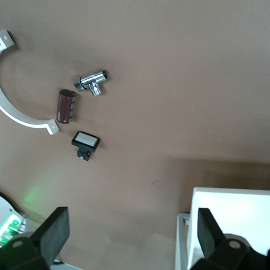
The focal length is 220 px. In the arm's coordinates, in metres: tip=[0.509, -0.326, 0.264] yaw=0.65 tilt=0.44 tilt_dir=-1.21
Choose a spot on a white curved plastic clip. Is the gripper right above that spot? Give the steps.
White curved plastic clip: at (0, 99)
Spot straight below the gripper: (159, 99)
Error right in the picture ≈ -0.317 m
Error up in the picture ≈ -0.002 m
Picture right, in the arm's axes = (cos(yaw), sin(yaw)) = (cos(0.65), sin(0.65)) = (0.796, 0.605)
Picture up, in the arm's axes = (-sin(yaw), cos(yaw)) = (-0.605, 0.796)
Move = error right × picture right + error up × picture up = -0.317 × (0.796, 0.605) + (-0.002) × (-0.605, 0.796) = (-0.251, -0.193) m
Goal = tip + move = (0.509, -0.326) + (-0.251, -0.193) = (0.258, -0.519) m
Length of the move = √((-0.251)² + (-0.193)²) = 0.317 m
Lined up (within 0.02 m)? 0.317 ≥ 0.02, so no
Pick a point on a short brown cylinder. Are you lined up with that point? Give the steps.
Short brown cylinder: at (65, 106)
Spot straight below the gripper: (159, 99)
Error right in the picture ≈ -0.173 m
Error up in the picture ≈ -0.008 m
Picture right, in the arm's axes = (cos(yaw), sin(yaw)) = (cos(0.65), sin(0.65)) = (0.796, 0.605)
Picture up, in the arm's axes = (-sin(yaw), cos(yaw)) = (-0.605, 0.796)
Move = error right × picture right + error up × picture up = -0.173 × (0.796, 0.605) + (-0.008) × (-0.605, 0.796) = (-0.133, -0.111) m
Goal = tip + move = (0.509, -0.326) + (-0.133, -0.111) = (0.376, -0.437) m
Length of the move = √((-0.133)² + (-0.111)²) = 0.173 m
Lined up (within 0.02 m)? 0.173 ≥ 0.02, so no
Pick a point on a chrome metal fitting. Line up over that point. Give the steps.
Chrome metal fitting: at (92, 83)
Spot straight below the gripper: (159, 99)
Error right in the picture ≈ -0.118 m
Error up in the picture ≈ 0.033 m
Picture right, in the arm's axes = (cos(yaw), sin(yaw)) = (cos(0.65), sin(0.65)) = (0.796, 0.605)
Picture up, in the arm's axes = (-sin(yaw), cos(yaw)) = (-0.605, 0.796)
Move = error right × picture right + error up × picture up = -0.118 × (0.796, 0.605) + 0.033 × (-0.605, 0.796) = (-0.114, -0.045) m
Goal = tip + move = (0.509, -0.326) + (-0.114, -0.045) = (0.395, -0.371) m
Length of the move = √((-0.114)² + (-0.045)²) = 0.123 m
Lined up before moving (within 0.02 m)? 0.123 ≥ 0.02, so no
